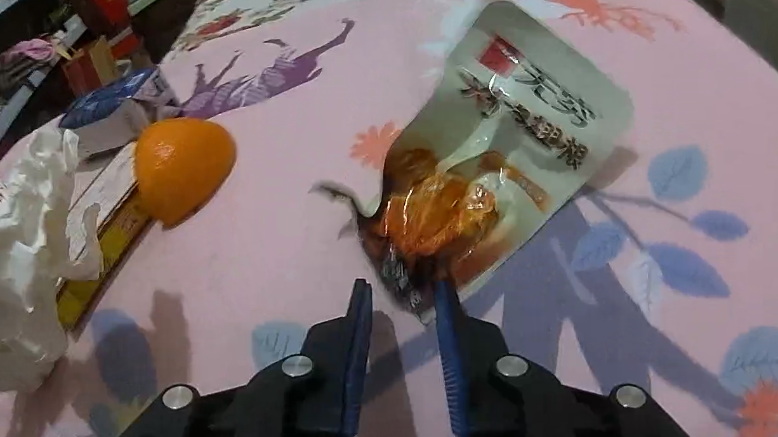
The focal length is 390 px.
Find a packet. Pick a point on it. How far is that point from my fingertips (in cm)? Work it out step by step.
Where the fingertips would meet: at (405, 308), depth ≈ 12.9 cm
Packet: at (521, 118), depth ≈ 14.3 cm
Forward = object depth - fingertip depth = 14.3 - 12.9 = 1.4 cm
Right of the fingertips ≈ 4.5 cm
Down from the fingertips ≈ -6.8 cm
Distance = √(forward² + right² + down²) = √(1.4² + 4.5² + (-6.8)²) = 8.3 cm
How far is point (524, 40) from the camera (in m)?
0.143
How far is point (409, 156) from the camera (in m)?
0.143
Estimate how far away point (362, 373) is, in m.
0.084
